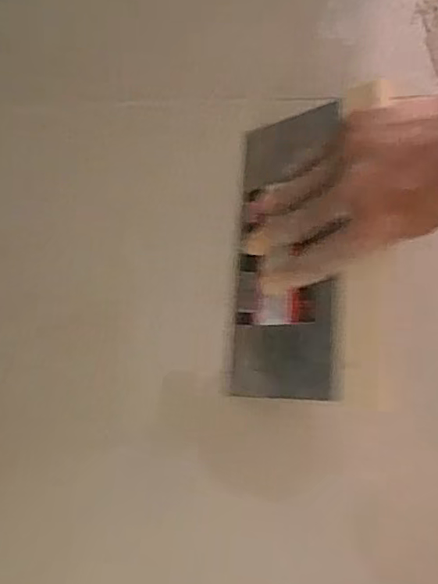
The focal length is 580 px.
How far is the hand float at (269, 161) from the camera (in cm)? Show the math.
Edge pixels: (288, 117), (281, 399)
Physical size ≈ 19.2 cm
Size in pixels = √((288 − 281)² + (399 − 117)²) = 282 px
Distance from the camera = focal length × physical size / size in pixels = 580 × 19.2 / 282 = 39.5 cm
